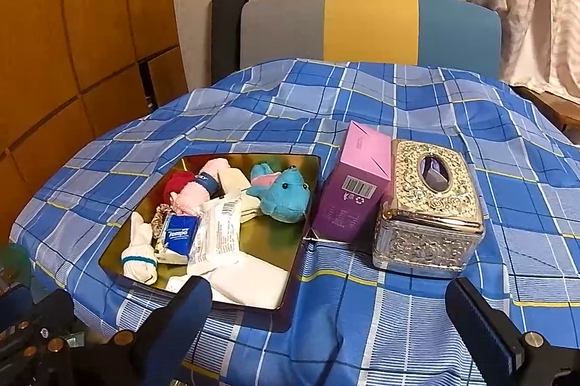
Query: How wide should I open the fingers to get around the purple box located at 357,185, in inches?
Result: I'd put it at 2.4 in.
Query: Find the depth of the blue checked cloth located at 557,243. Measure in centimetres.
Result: Around 36.0 cm.
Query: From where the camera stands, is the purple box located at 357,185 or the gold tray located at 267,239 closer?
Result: That would be the purple box.
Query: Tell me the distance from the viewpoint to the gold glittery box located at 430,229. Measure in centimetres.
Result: Looks like 27.6 cm.
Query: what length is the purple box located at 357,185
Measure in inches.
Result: 6.0 in end to end.
